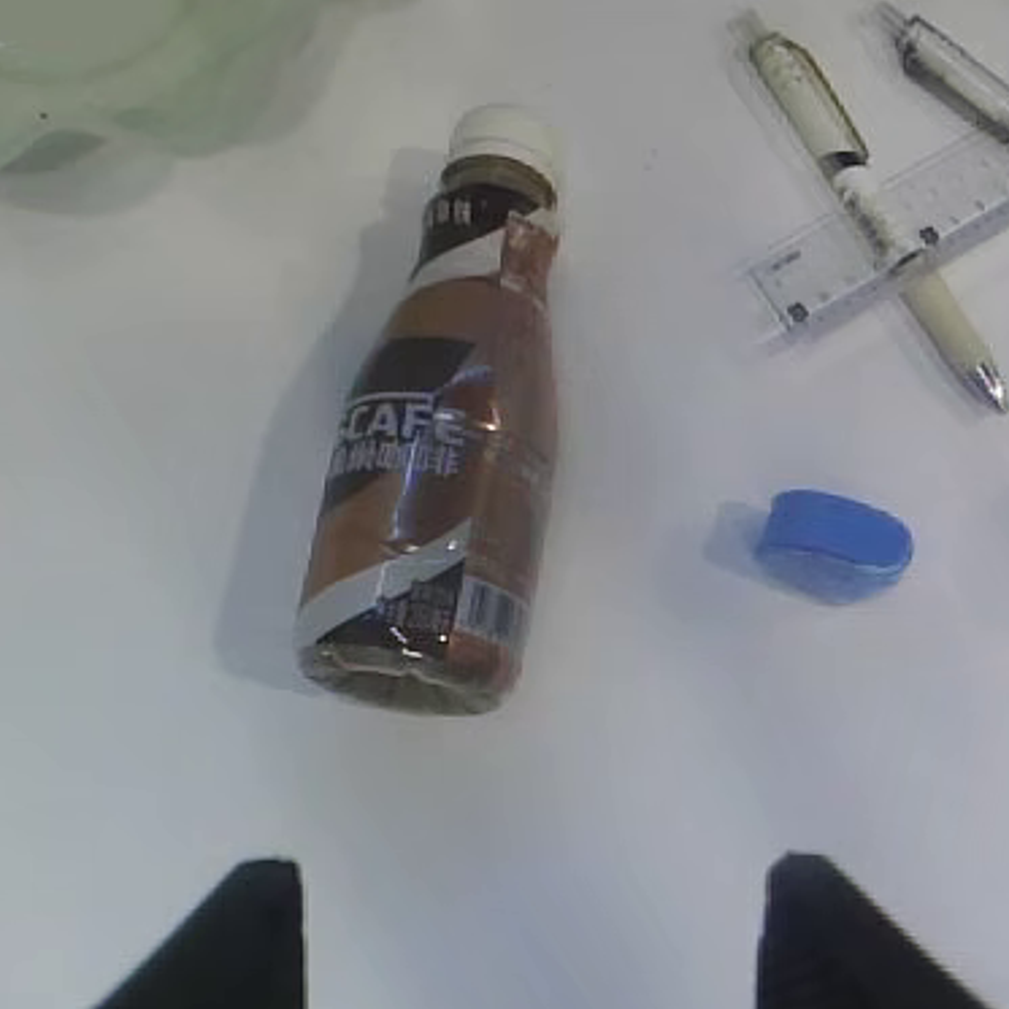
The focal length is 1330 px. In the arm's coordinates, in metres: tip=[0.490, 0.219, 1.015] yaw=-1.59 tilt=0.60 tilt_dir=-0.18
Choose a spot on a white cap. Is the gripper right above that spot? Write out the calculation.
White cap: pixel (493, 131)
Spot straight below the gripper: (417, 920)
Error right in the picture ≈ 0.014 m
Error up in the picture ≈ 0.212 m
Picture right, in the arm's axes = (cos(yaw), sin(yaw)) = (cos(-1.59), sin(-1.59)) = (-0.019, -1.000)
Picture up, in the arm's axes = (-sin(yaw), cos(yaw)) = (1.000, -0.019)
Move = error right × picture right + error up × picture up = 0.014 × (-0.019, -1.000) + 0.212 × (1.000, -0.019) = (0.212, -0.018) m
Goal = tip + move = (0.490, 0.219) + (0.212, -0.018) = (0.702, 0.201) m
Length of the move = √(0.212² + (-0.018)²) = 0.213 m
Lined up (within 0.02 m)? 0.213 ≥ 0.02, so no
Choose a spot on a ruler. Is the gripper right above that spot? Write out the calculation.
Ruler: pixel (975, 188)
Spot straight below the gripper: (417, 920)
Error right in the picture ≈ 0.167 m
Error up in the picture ≈ 0.223 m
Picture right, in the arm's axes = (cos(yaw), sin(yaw)) = (cos(-1.59), sin(-1.59)) = (-0.019, -1.000)
Picture up, in the arm's axes = (-sin(yaw), cos(yaw)) = (1.000, -0.019)
Move = error right × picture right + error up × picture up = 0.167 × (-0.019, -1.000) + 0.223 × (1.000, -0.019) = (0.220, -0.171) m
Goal = tip + move = (0.490, 0.219) + (0.220, -0.171) = (0.710, 0.048) m
Length of the move = √(0.220² + (-0.171)²) = 0.279 m
Lined up (within 0.02 m)? 0.279 ≥ 0.02, so no
